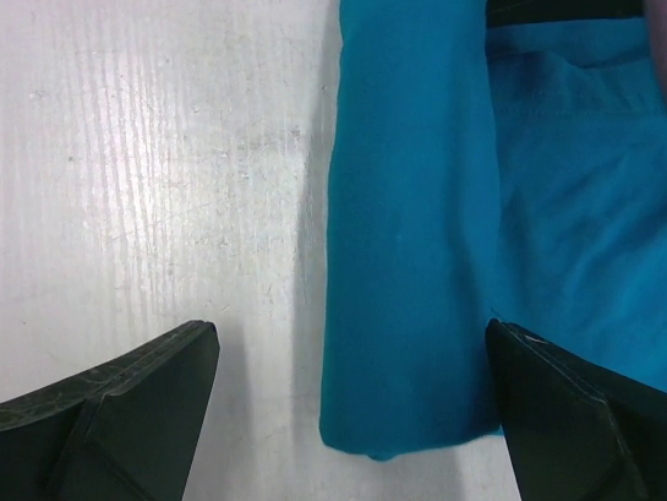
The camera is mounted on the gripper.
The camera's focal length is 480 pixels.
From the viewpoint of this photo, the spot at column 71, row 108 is 17.3 centimeters away.
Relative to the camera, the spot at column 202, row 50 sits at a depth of 18.1 centimeters.
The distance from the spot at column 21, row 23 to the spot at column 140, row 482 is 16.2 centimeters.
